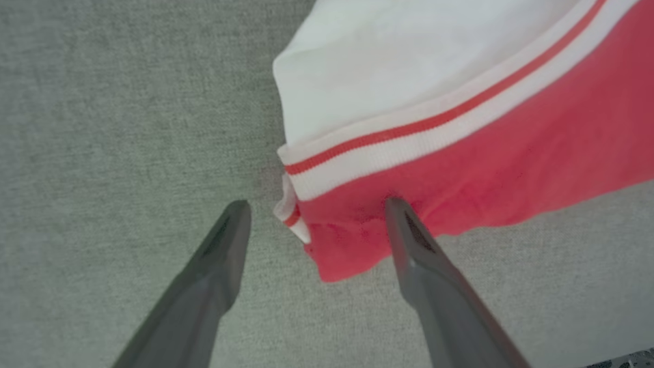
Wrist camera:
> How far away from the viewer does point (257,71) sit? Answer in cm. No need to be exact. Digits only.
11
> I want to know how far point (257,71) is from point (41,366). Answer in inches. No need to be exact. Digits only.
6
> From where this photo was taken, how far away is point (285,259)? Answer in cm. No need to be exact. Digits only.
13
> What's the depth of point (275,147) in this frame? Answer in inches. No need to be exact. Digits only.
5
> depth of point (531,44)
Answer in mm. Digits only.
100
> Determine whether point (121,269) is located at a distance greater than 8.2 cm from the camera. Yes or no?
yes
